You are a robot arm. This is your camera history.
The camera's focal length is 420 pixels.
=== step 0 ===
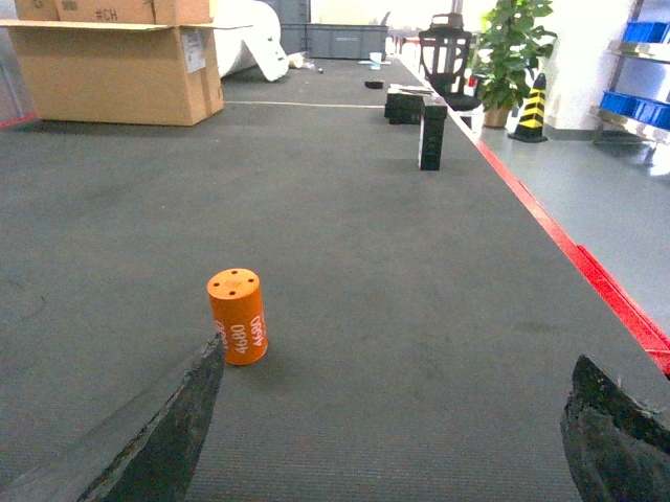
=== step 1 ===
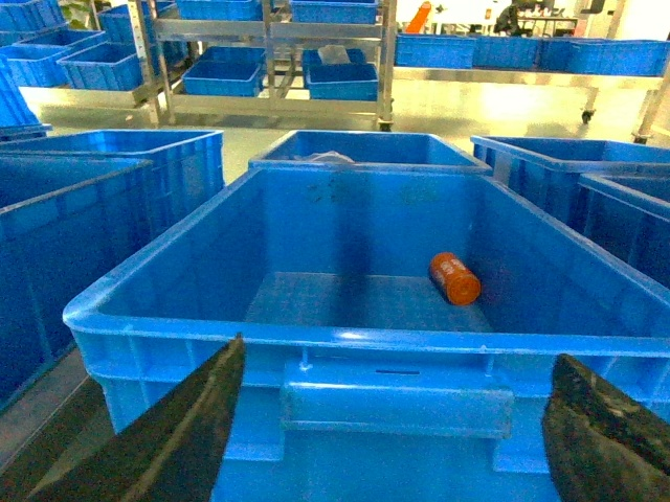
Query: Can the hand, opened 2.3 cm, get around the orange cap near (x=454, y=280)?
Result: no
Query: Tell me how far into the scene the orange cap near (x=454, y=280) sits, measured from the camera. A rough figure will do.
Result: 54 cm
